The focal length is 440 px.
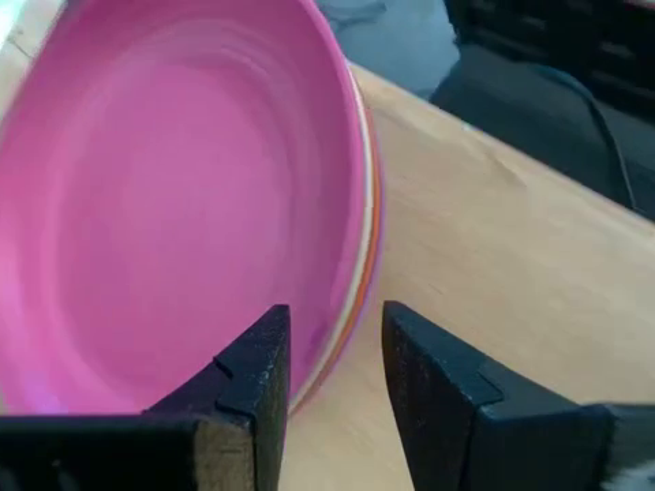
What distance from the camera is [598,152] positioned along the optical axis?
59.8cm

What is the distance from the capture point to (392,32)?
126.0 cm

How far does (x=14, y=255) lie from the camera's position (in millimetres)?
213

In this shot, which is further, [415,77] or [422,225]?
[415,77]

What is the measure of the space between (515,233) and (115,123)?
0.25 metres

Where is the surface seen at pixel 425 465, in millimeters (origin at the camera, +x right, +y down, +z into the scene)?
(17, 39, 80)

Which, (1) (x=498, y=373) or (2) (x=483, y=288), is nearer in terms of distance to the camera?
(1) (x=498, y=373)

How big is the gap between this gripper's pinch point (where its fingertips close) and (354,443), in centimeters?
23.8

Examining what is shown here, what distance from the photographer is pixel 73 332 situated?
216 mm

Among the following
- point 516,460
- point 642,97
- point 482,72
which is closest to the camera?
point 516,460

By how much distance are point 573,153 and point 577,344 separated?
417 millimetres

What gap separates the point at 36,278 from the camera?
217 mm

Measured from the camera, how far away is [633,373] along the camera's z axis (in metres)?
0.26

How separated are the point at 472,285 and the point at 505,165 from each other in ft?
0.27

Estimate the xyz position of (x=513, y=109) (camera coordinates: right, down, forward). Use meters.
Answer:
(0.260, -0.191, 0.641)

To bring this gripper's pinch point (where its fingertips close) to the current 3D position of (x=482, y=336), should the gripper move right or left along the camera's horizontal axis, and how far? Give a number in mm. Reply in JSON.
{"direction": "right", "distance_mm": 97}

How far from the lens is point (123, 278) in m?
0.22

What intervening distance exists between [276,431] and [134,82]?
20.5cm

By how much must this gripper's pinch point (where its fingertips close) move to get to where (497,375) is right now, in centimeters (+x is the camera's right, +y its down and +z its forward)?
(2.4, 0.2, -3.9)

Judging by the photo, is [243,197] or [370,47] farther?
[370,47]

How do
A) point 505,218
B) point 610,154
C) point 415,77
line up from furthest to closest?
point 415,77, point 610,154, point 505,218

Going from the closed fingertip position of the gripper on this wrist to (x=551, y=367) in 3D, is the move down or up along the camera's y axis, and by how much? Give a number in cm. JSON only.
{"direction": "down", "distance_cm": 5.5}

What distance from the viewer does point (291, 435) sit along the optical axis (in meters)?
0.33

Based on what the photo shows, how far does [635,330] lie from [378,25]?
4.006 feet

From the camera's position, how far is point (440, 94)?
68.2 centimetres

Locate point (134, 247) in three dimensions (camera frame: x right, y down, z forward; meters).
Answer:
(-0.098, 0.001, 0.218)

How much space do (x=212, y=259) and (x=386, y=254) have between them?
6.00 inches
